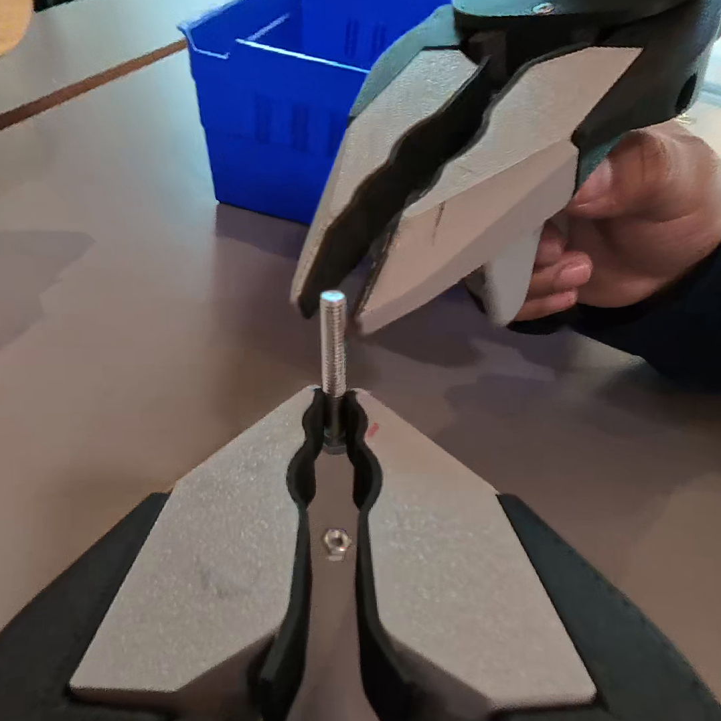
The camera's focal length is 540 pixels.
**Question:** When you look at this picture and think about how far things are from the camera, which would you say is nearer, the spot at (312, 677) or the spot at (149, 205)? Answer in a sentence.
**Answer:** Between the spot at (312, 677) and the spot at (149, 205), the one closer to the camera is the spot at (312, 677).

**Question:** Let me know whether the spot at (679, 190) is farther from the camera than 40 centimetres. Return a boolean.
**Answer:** false

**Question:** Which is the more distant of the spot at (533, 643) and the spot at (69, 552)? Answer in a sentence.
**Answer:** Seen from the camera, of the spot at (533, 643) and the spot at (69, 552) the further one is the spot at (69, 552).

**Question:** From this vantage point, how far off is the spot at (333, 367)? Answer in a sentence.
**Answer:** Measured from the camera, the spot at (333, 367) is 13 centimetres away.

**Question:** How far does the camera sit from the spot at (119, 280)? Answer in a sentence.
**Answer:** Seen from the camera, the spot at (119, 280) lies at a depth of 32 centimetres.

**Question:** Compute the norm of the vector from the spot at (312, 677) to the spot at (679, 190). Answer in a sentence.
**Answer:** Going straight from the spot at (312, 677) to the spot at (679, 190) covers 22 centimetres.

